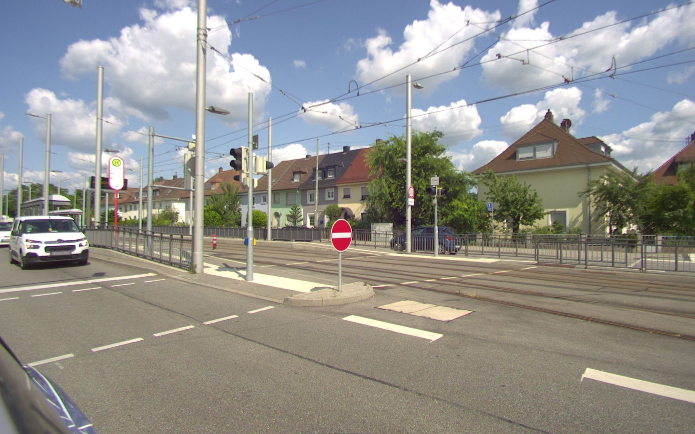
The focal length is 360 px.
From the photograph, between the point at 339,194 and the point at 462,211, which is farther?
the point at 339,194

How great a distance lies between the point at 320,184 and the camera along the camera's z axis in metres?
43.6

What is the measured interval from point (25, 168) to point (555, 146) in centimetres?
4703

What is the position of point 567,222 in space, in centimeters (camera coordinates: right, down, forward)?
(1736, 54, 2779)

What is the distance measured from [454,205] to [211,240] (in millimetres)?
18744

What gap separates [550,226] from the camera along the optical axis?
26058 mm

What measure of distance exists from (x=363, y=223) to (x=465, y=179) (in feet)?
33.7

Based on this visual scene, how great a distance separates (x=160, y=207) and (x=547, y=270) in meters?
74.1

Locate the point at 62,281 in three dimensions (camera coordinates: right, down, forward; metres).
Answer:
(-6.95, 1.60, 8.98)

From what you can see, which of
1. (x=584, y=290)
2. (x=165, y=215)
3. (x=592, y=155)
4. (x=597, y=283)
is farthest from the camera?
(x=165, y=215)

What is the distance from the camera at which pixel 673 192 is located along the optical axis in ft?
77.4

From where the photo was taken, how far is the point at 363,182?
3941 cm

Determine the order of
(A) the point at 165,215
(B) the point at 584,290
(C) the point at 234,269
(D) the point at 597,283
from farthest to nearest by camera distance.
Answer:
(A) the point at 165,215, (C) the point at 234,269, (D) the point at 597,283, (B) the point at 584,290

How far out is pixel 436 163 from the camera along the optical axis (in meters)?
30.5

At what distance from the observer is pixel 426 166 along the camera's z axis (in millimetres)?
30119

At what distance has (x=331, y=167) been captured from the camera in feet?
146

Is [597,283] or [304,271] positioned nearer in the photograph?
[597,283]

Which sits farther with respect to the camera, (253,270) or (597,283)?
(253,270)

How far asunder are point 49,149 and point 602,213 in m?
40.0

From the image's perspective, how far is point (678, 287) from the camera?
27.5ft

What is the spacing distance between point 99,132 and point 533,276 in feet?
63.9

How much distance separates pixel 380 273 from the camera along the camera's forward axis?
10.3 metres

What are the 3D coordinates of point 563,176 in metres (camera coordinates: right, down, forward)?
(17.21, -2.97, 28.03)
